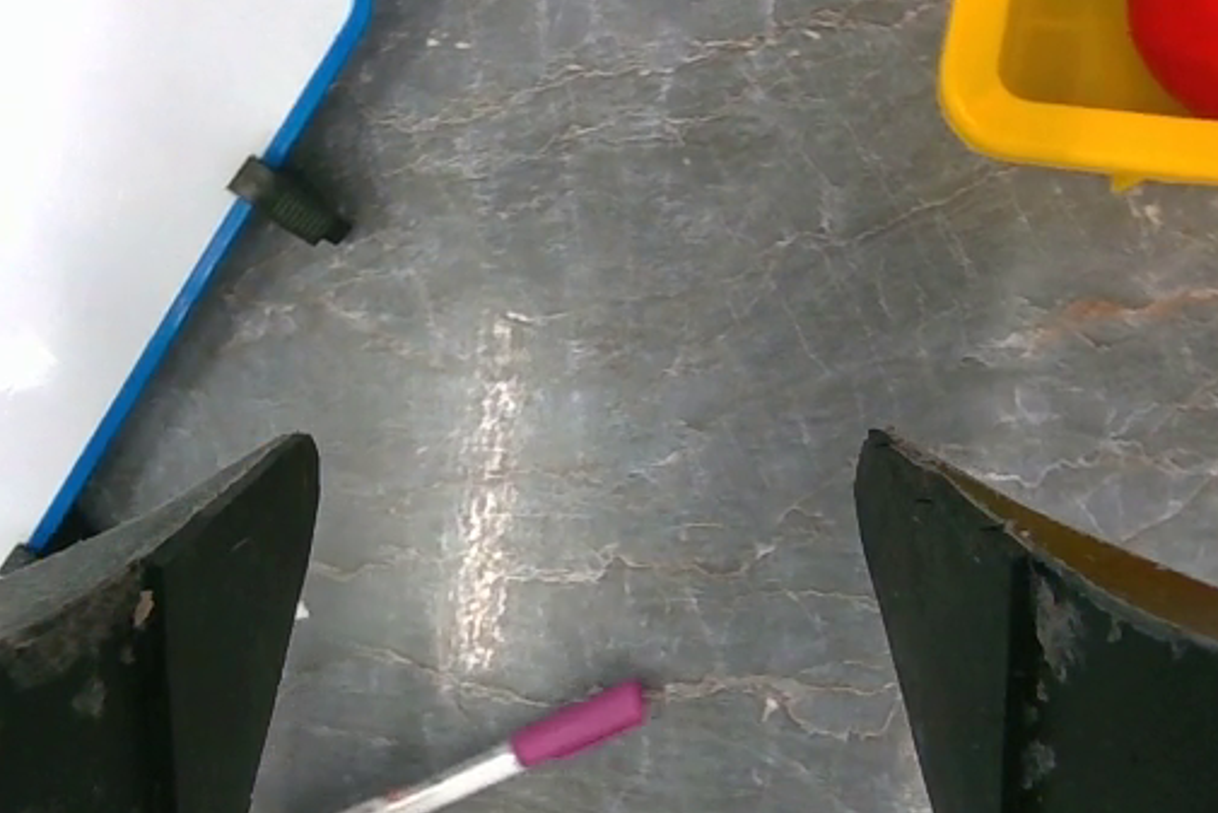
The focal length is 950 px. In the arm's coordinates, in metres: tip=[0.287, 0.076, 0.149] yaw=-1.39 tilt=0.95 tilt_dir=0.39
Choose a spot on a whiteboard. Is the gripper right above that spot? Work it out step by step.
Whiteboard: at (85, 13)
Where the gripper would land: (714, 418)
Offset right in the image ≈ -0.166 m
Offset up in the image ≈ 0.117 m
Image right, in the arm's axes = (cos(yaw), sin(yaw)) = (cos(-1.39), sin(-1.39)) = (0.180, -0.984)
Image up, in the arm's axes = (-sin(yaw), cos(yaw)) = (0.984, 0.180)
Move = offset right × image right + offset up × image up = -0.166 × (0.180, -0.984) + 0.117 × (0.984, 0.180) = (0.085, 0.184) m
New position = tip + move = (0.287, 0.076) + (0.085, 0.184) = (0.372, 0.260) m
Length of the move = √(0.085² + 0.184²) = 0.203 m
Lined up (within 0.02 m)? 0.203 ≥ 0.02, so no
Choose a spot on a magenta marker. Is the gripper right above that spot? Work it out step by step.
Magenta marker: at (611, 712)
Where the gripper would land: (714, 418)
Offset right in the image ≈ -0.030 m
Offset up in the image ≈ -0.085 m
Image right, in the arm's axes = (cos(yaw), sin(yaw)) = (cos(-1.39), sin(-1.39)) = (0.180, -0.984)
Image up, in the arm's axes = (-sin(yaw), cos(yaw)) = (0.984, 0.180)
Move = offset right × image right + offset up × image up = -0.030 × (0.180, -0.984) + (-0.085) × (0.984, 0.180) = (-0.089, 0.014) m
New position = tip + move = (0.287, 0.076) + (-0.089, 0.014) = (0.198, 0.090) m
Length of the move = √((-0.089)² + 0.014²) = 0.090 m
Lined up (within 0.02 m)? 0.090 ≥ 0.02, so no
